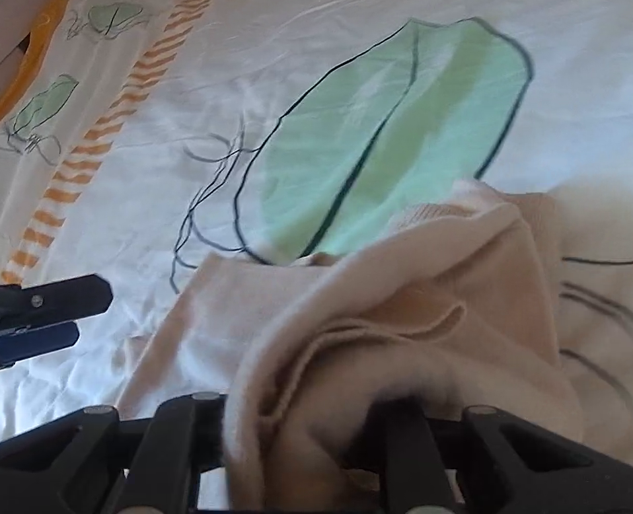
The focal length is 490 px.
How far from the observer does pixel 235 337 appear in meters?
0.270

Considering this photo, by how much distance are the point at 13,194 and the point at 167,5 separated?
44.2cm

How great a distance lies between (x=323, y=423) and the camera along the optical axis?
0.325 ft

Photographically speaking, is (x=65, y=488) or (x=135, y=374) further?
(x=135, y=374)

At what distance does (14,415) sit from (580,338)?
417mm

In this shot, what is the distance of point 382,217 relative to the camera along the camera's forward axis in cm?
28.5

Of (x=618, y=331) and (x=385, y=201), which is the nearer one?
(x=618, y=331)

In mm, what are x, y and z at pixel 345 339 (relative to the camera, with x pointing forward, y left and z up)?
(110, -7, -18)

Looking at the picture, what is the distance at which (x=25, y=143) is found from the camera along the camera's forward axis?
66.1 cm

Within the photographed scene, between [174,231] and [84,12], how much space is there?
69.6cm

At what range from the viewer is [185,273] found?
354 millimetres

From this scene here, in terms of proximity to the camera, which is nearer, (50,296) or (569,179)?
(50,296)

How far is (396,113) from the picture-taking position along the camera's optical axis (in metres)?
0.327

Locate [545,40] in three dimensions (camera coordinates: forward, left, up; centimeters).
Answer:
(30.0, -16.5, 15.3)

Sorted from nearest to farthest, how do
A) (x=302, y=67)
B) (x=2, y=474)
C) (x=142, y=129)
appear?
(x=2, y=474)
(x=302, y=67)
(x=142, y=129)

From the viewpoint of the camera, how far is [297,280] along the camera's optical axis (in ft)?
0.913

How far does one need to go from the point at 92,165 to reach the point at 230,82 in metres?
0.212

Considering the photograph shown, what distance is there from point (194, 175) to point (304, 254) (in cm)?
18.4

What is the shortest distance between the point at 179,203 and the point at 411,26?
264 mm

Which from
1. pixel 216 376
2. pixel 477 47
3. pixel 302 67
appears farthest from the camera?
pixel 302 67

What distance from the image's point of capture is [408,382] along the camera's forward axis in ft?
0.341

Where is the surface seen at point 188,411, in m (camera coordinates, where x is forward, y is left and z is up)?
(0.089, 0.024, -0.030)

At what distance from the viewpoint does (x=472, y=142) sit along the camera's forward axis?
0.919 feet
